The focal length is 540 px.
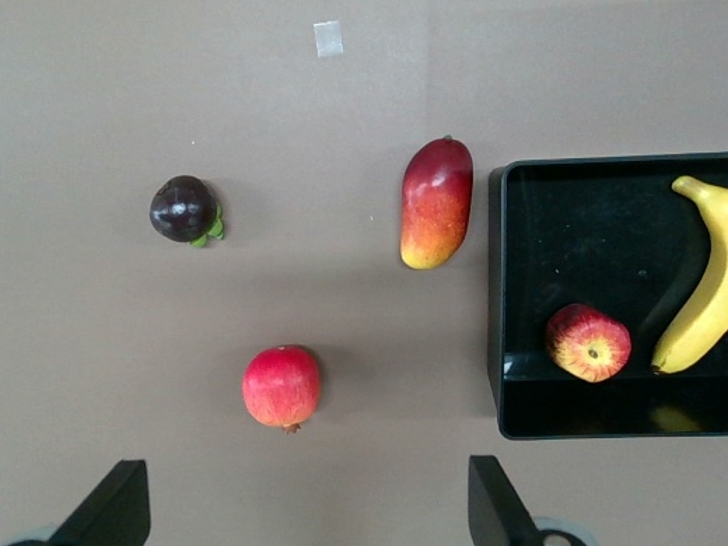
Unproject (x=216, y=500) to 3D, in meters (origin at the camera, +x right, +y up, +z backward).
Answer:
(-0.168, -0.258, -0.612)

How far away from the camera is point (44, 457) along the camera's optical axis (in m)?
0.604

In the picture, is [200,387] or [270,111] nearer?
[270,111]

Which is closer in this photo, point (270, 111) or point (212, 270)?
point (270, 111)

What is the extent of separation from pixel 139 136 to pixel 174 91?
0.056m

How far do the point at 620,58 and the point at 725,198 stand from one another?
0.522 ft

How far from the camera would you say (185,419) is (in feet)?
1.933

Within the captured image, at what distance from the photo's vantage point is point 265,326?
562 millimetres

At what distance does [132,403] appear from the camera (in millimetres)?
586

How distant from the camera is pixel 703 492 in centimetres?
60.1

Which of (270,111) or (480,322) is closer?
(270,111)

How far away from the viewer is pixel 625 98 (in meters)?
0.506

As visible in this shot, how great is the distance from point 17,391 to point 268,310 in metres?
0.301

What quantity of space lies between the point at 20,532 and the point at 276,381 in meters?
0.400

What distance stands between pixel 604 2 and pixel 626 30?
33mm

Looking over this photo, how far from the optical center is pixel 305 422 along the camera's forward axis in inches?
23.10

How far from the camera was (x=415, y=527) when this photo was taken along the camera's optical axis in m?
0.614

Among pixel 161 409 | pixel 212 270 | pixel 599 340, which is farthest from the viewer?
pixel 161 409

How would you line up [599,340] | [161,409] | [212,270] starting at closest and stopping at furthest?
[599,340] → [212,270] → [161,409]

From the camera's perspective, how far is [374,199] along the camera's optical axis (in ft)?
1.739

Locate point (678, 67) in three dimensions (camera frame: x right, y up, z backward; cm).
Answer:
(28.7, 18.8, -49.9)

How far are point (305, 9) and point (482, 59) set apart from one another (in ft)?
0.554

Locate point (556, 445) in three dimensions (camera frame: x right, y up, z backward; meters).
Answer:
(0.207, -0.186, -0.591)
